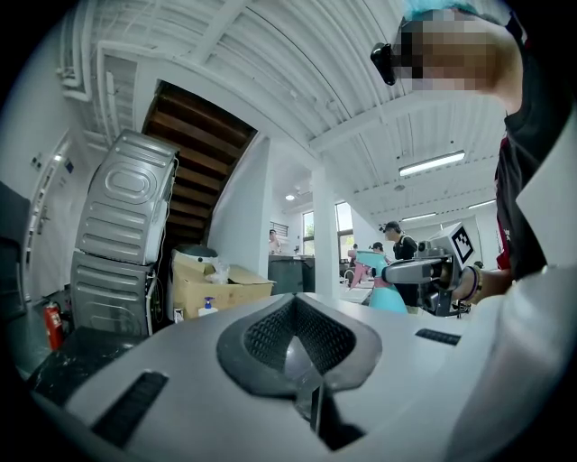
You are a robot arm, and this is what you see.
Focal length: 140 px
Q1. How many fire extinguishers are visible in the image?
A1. One fire extinguisher.

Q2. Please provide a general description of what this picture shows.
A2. The picture shows a wide-angle view of a bright white indoor workspace with a dark gripper in the foreground, a cardboard box and stacked grey appliances beneath a staircase, and several people, one of whom is close by on the right beside a handheld device bearing a square black-and-white marker.

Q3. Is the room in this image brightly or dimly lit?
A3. The room is brightly lit.

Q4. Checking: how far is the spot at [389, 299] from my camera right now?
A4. The depth is 0.5 ft.

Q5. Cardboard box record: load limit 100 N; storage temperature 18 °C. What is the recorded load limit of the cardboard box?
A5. The recorded load limit of the cardboard box is 100 N.

